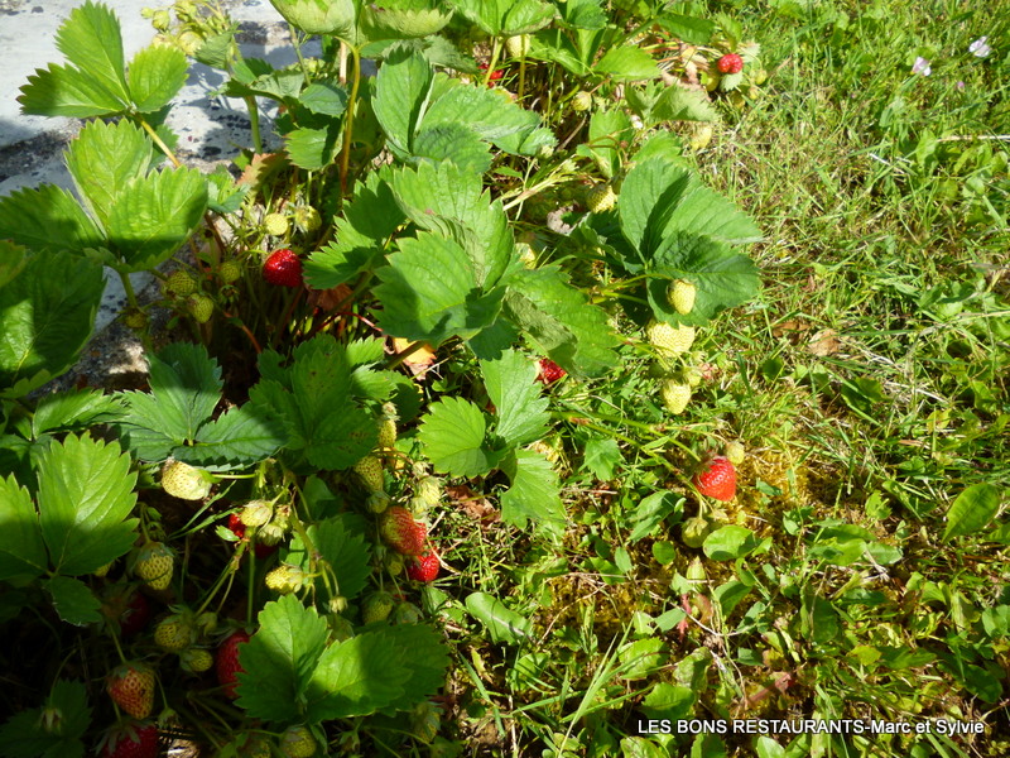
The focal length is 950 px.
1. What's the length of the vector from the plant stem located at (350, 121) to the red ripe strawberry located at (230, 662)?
roughly 31.1cm
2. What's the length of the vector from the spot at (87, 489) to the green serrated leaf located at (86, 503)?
roughly 0.6cm
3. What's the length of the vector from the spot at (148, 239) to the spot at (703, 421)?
roughly 39.4cm
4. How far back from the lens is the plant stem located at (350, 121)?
roughly 56.6cm
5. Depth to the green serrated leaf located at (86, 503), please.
roughly 43.6cm
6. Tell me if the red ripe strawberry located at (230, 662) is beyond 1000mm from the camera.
no
